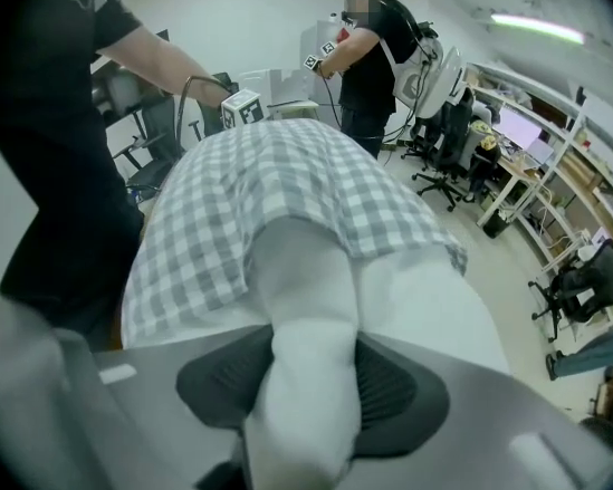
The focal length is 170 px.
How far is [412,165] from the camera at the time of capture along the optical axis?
2204mm

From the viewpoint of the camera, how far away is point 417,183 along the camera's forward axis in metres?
1.899

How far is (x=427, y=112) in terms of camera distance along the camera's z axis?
742mm

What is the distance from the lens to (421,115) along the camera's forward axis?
0.766 metres
